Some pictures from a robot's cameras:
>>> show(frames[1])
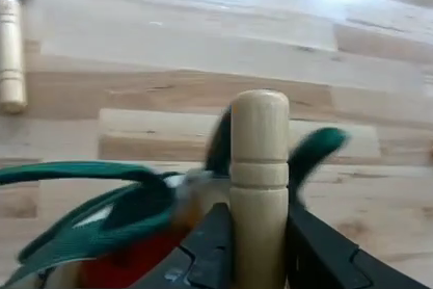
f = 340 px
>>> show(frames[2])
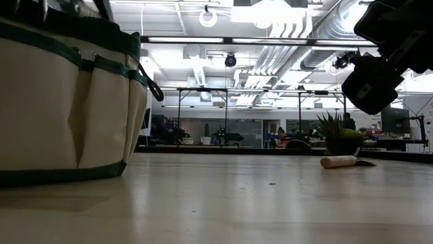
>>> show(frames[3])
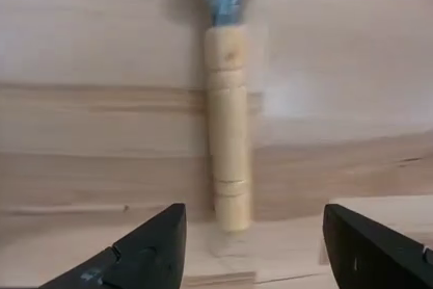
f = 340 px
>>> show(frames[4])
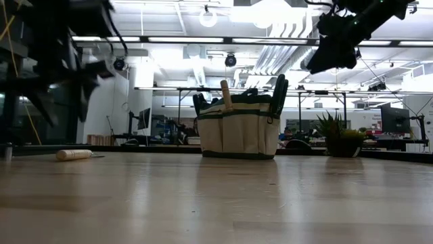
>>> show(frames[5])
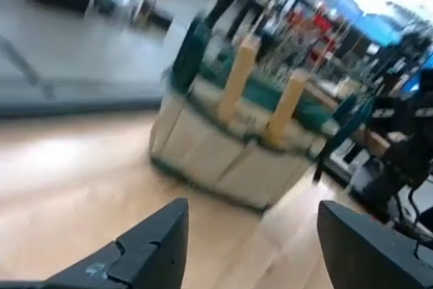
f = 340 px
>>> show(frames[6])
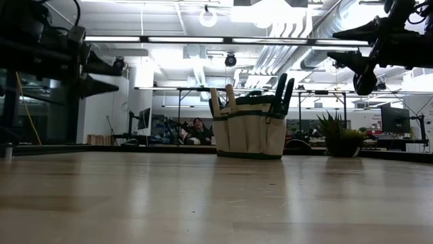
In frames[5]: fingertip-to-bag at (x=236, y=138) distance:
26 cm.
